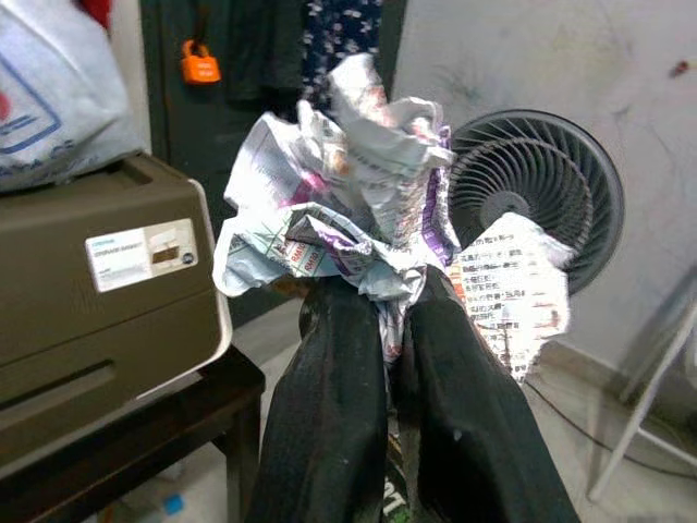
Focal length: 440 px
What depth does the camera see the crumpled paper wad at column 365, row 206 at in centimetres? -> 7.9 cm
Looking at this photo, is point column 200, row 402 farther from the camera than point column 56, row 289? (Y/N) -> Y
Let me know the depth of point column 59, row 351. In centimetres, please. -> 37.4 cm
